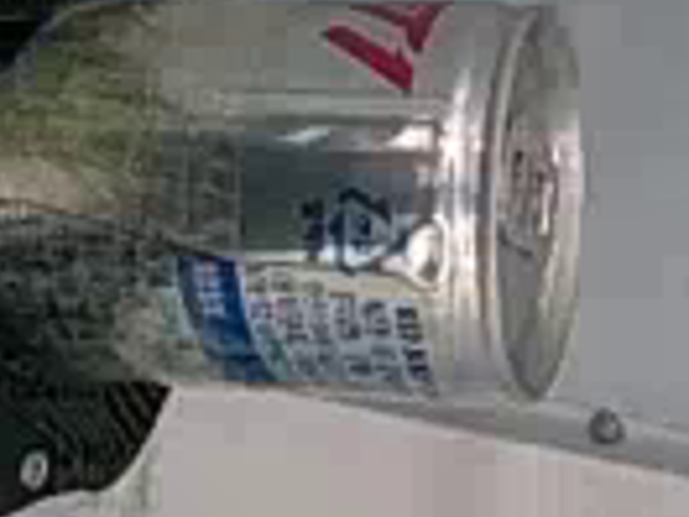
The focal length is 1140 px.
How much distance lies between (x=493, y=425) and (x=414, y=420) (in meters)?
0.021

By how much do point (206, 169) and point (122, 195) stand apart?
1.2cm

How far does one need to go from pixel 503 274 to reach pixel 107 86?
0.057 meters

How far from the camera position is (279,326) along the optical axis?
0.141 m

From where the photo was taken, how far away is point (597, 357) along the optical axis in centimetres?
29.6

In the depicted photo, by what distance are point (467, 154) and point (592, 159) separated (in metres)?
0.178

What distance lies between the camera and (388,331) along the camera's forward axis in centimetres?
13.5

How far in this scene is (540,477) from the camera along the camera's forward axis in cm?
28.4

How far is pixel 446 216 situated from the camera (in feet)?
0.432

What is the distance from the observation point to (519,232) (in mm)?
139

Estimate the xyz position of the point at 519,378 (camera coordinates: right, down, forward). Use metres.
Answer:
(0.022, 0.015, 0.138)

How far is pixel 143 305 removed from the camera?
149 mm

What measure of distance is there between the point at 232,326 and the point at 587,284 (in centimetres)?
17.3

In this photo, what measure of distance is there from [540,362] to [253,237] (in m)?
0.040

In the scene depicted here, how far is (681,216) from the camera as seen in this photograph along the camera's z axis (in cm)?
29.0

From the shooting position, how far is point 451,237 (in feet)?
0.432

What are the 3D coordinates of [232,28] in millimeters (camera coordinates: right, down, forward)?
(-14, -30, 151)

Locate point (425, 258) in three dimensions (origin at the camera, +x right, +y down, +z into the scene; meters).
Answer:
(0.010, 0.000, 0.133)
